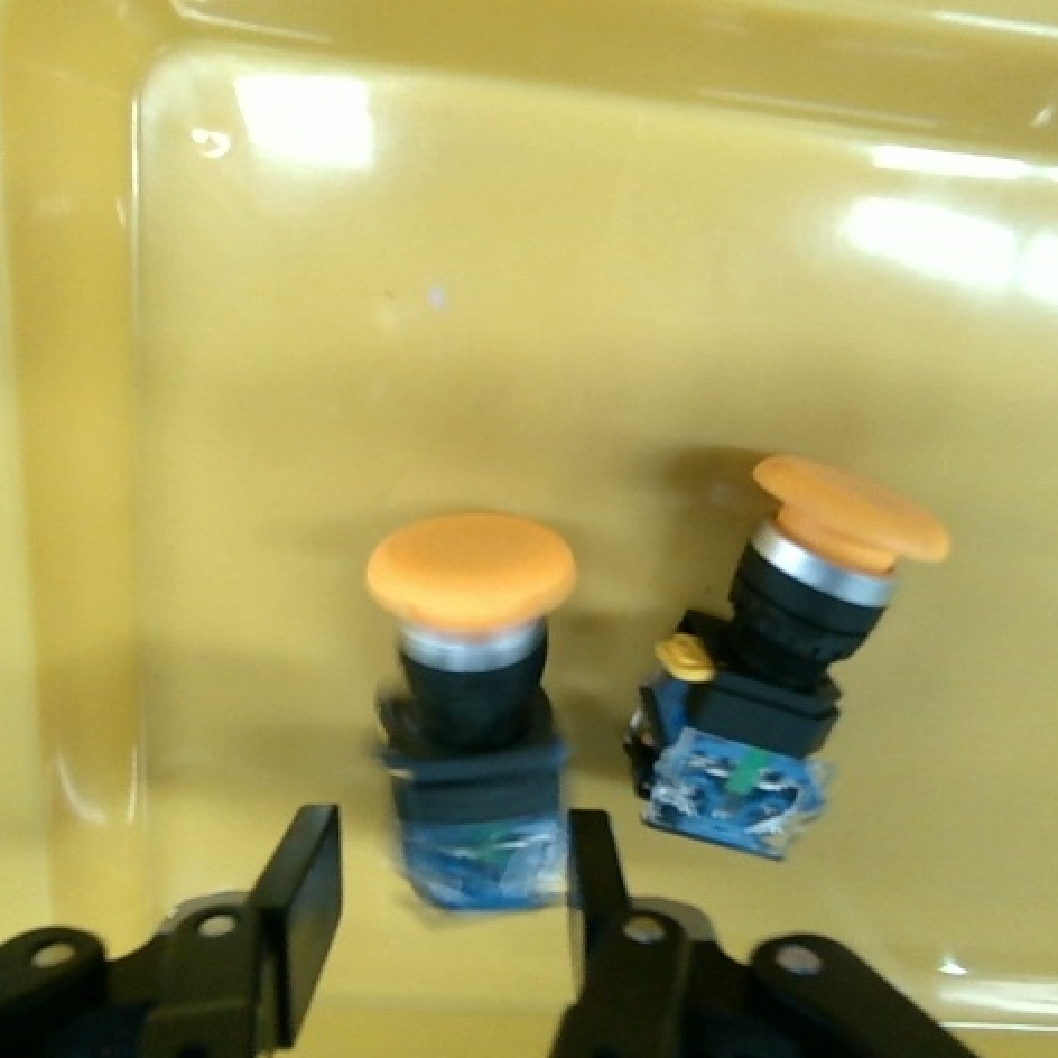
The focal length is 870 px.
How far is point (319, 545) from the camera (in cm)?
18.7
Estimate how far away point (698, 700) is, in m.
0.176
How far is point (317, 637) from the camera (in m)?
0.194
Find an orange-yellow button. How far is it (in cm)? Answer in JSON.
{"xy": [471, 572], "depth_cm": 17.0}
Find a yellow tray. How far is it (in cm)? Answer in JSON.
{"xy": [292, 279], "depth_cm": 17.0}
